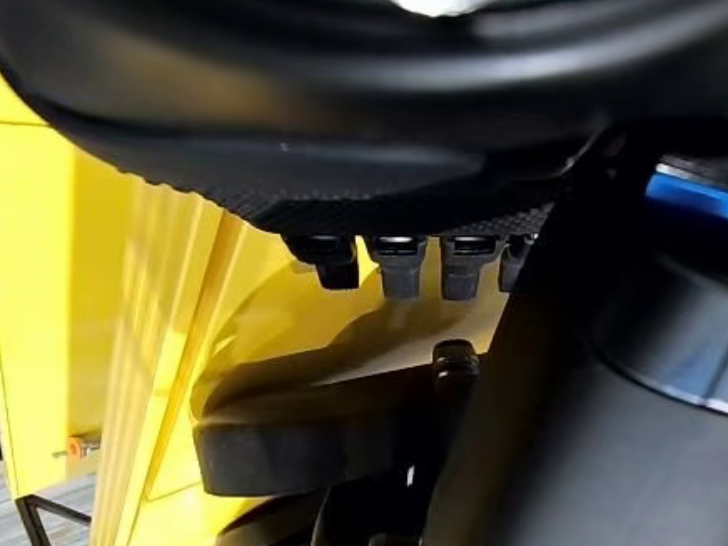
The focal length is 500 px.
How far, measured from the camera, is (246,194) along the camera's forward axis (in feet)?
0.24

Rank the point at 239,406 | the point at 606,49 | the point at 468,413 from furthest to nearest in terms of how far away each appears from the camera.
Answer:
the point at 239,406 → the point at 468,413 → the point at 606,49

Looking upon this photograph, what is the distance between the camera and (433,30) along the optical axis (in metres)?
0.05

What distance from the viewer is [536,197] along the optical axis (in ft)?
0.22

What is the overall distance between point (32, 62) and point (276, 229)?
0.04m

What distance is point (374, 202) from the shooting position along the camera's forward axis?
7.4 cm

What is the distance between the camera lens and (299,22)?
0.165 ft

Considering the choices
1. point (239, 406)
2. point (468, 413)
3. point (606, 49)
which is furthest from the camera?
point (239, 406)

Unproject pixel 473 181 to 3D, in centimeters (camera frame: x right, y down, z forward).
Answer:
(1.3, -1.1, 6.2)

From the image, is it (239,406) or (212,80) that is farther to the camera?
(239,406)

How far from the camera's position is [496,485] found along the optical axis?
2.26 inches

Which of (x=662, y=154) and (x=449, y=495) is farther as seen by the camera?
(x=449, y=495)

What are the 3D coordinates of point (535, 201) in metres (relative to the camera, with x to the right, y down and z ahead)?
(0.023, -0.010, 0.067)

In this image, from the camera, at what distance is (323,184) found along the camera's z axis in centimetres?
6.5

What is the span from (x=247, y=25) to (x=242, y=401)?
15.6 cm

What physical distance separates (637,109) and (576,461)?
0.04 metres

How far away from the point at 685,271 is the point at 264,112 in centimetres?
4.4

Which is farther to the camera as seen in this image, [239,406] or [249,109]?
[239,406]

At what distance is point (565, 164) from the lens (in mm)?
57

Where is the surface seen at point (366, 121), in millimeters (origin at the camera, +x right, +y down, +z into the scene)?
(0, -15, 55)

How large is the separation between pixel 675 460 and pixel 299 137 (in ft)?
0.17

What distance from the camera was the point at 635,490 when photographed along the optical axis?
0.157 ft
